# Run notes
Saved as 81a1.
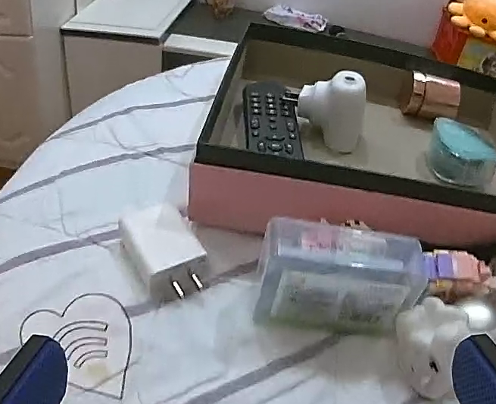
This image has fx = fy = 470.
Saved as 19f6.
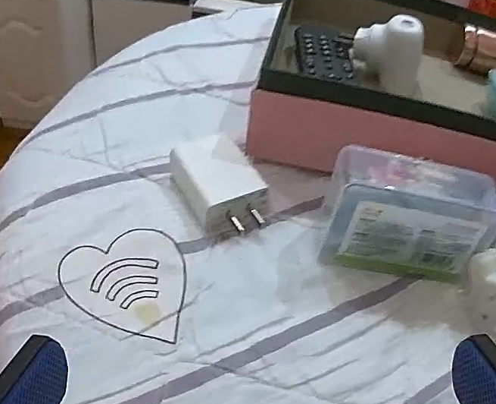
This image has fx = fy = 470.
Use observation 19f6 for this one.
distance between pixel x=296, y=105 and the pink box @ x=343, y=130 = 3.1 cm.
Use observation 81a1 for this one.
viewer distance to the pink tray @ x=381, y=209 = 28.5 cm.
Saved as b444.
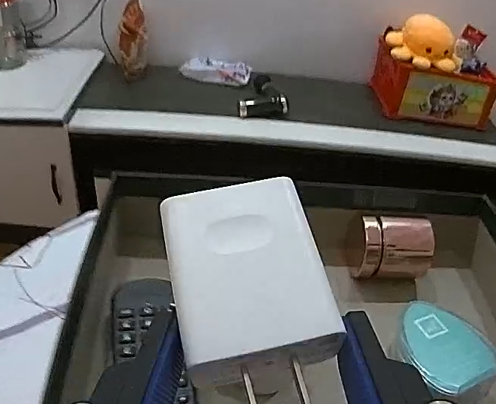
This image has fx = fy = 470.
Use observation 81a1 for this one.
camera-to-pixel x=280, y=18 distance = 138.7 cm.
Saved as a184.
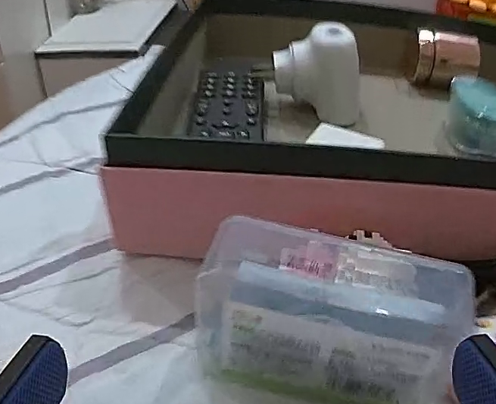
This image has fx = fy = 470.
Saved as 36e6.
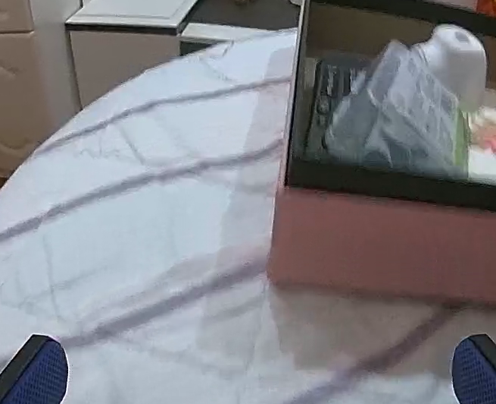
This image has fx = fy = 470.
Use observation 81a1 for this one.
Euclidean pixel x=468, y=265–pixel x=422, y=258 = 3.7 cm.
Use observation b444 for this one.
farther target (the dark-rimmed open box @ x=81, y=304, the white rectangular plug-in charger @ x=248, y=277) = The dark-rimmed open box.
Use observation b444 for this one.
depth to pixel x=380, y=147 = 108.6 cm.
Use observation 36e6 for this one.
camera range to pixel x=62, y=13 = 103.5 cm.
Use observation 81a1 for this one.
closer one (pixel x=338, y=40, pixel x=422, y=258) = Pixel x=422, y=258.
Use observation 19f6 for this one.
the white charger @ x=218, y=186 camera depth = 25.2 cm.
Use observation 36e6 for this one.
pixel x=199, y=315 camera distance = 17.5 cm.
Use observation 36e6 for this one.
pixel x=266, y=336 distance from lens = 17.1 cm.
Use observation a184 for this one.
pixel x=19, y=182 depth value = 25.3 cm.
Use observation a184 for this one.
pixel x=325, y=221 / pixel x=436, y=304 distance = 6.3 cm.
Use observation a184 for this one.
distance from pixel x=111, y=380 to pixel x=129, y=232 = 6.6 cm.
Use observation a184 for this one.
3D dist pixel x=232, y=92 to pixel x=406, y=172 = 15.0 cm.
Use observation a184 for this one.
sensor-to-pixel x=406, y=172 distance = 17.1 cm.
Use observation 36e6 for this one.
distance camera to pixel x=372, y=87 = 18.2 cm.
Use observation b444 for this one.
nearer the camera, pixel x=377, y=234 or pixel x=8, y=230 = Pixel x=377, y=234.
